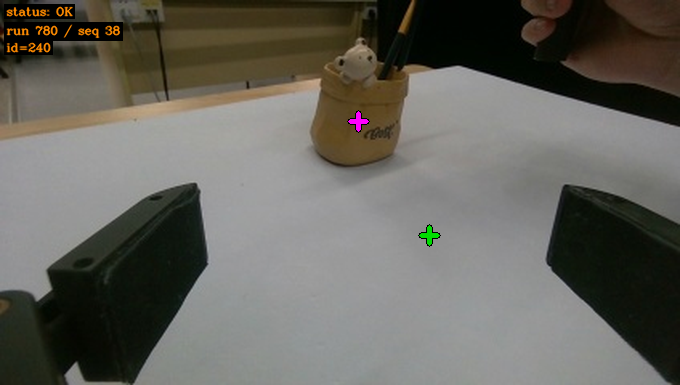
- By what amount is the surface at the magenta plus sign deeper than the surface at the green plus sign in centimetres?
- 4.6 cm
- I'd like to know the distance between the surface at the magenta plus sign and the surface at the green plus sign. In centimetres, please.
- 11.2 cm
